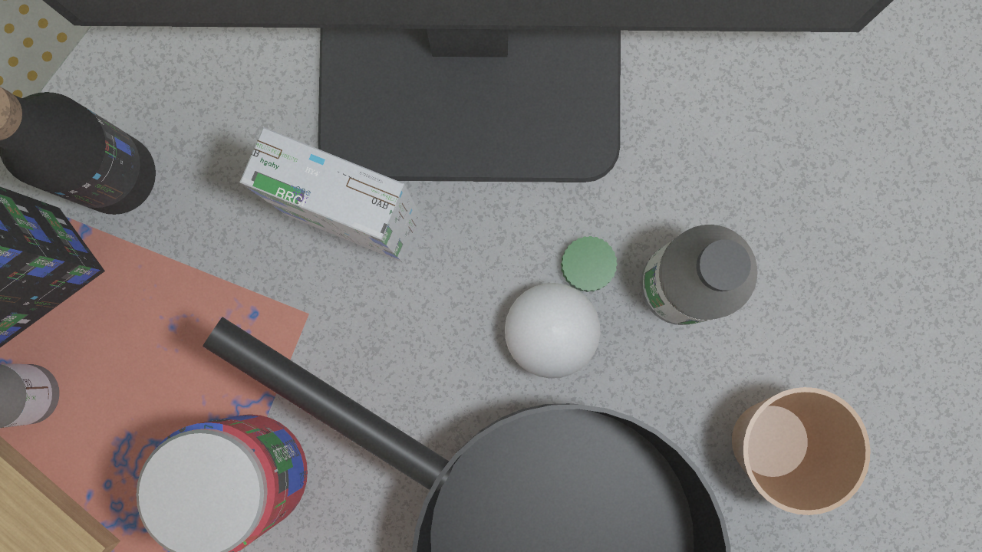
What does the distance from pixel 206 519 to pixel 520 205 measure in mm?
321

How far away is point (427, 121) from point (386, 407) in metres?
0.21

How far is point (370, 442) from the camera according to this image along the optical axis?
0.76 metres

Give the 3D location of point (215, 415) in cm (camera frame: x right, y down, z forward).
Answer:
(-19.9, 10.1, 88.6)

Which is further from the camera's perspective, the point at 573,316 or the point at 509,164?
the point at 509,164

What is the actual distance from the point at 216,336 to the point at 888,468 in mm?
483

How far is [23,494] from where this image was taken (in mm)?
848

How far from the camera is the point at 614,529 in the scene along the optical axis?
874 millimetres

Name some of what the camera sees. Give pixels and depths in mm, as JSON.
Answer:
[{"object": "cup", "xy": [803, 450], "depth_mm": 877}, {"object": "ball", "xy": [552, 330], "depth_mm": 822}]

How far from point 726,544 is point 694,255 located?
183mm

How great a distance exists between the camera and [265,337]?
0.89 m

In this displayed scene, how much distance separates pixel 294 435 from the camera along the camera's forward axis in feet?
2.90

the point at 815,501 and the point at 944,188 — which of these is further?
the point at 944,188

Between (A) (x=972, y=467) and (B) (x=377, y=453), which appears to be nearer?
(B) (x=377, y=453)

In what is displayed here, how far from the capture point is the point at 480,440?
87.9 cm

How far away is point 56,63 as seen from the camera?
1565 mm

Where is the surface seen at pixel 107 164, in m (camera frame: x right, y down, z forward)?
(-0.249, -0.072, 0.793)

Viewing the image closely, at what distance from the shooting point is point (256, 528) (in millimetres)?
744
